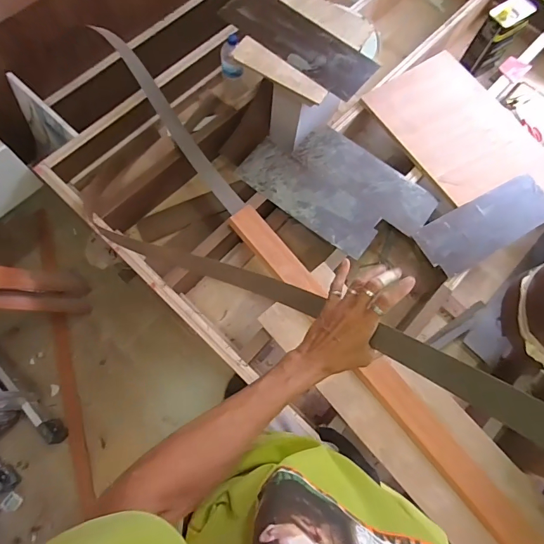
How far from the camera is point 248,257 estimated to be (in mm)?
1205

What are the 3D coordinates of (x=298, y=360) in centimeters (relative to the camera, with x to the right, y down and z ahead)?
(3.3, 10.9, 46.3)

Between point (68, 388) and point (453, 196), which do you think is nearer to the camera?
point (453, 196)

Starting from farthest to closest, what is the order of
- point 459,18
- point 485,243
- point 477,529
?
point 459,18 > point 485,243 > point 477,529

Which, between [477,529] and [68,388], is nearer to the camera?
[477,529]

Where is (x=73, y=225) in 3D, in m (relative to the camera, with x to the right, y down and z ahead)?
(-0.807, -0.189, 1.526)

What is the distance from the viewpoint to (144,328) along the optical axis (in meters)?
1.431

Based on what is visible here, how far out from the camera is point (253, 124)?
1.247m

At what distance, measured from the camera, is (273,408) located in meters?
0.433

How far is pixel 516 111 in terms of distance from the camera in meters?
1.367

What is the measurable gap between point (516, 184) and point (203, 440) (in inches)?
48.13

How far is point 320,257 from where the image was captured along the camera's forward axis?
1.230 m

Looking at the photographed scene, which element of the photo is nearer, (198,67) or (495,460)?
(495,460)

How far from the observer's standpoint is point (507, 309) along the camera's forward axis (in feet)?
3.394

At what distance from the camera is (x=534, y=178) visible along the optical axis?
4.027 ft

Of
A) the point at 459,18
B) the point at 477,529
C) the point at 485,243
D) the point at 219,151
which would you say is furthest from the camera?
the point at 459,18

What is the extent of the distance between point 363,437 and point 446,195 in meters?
0.767

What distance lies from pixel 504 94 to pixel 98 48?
5.207ft

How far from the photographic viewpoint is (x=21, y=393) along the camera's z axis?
1241 millimetres

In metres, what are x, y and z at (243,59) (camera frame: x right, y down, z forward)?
(-0.079, -0.579, 1.023)

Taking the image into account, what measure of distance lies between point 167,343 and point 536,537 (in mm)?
1223

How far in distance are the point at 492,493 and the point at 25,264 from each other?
1700mm

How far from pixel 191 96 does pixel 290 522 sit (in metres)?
1.403
